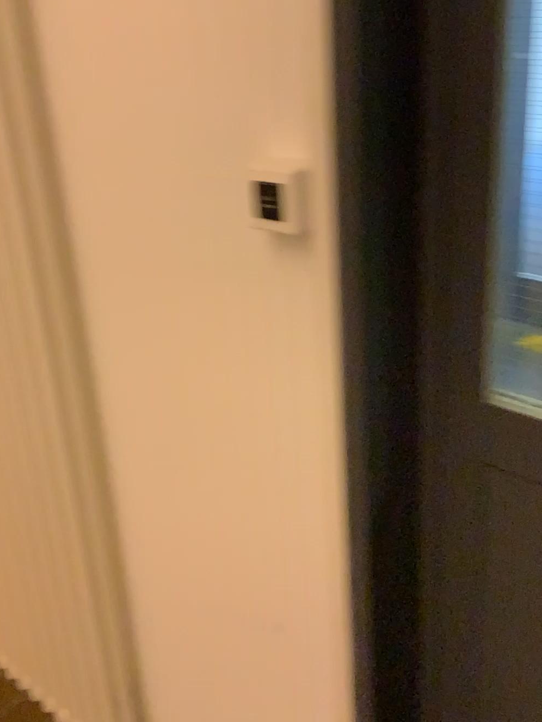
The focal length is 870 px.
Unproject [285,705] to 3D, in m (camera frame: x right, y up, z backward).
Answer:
(0.02, -0.52, -1.35)

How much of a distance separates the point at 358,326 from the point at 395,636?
0.50 m

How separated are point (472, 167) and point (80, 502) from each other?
89 centimetres

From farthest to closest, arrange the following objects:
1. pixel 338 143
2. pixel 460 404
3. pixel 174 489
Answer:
pixel 174 489
pixel 460 404
pixel 338 143

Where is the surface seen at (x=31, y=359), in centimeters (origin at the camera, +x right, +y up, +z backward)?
(-38, 0, -137)

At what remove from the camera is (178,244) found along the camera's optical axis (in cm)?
110

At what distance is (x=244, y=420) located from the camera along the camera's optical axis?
114 centimetres

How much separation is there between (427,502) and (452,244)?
1.01 feet

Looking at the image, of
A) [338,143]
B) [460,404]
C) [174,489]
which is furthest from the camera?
[174,489]

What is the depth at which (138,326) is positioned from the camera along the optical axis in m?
1.22

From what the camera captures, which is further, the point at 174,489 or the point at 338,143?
the point at 174,489

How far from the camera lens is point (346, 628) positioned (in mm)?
1180

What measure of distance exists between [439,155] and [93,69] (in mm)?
470

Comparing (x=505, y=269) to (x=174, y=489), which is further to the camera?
(x=174, y=489)

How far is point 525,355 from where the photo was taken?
96cm

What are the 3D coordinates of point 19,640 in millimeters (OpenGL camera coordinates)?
(-516, -575, -1795)

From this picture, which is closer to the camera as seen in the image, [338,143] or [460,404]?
[338,143]

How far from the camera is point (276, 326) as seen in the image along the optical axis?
40.9 inches

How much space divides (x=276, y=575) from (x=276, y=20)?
2.41 feet

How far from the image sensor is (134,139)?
1090mm

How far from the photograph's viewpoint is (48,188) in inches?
47.7

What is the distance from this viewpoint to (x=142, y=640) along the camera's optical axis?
5.23ft

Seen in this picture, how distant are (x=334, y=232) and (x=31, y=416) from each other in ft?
2.31
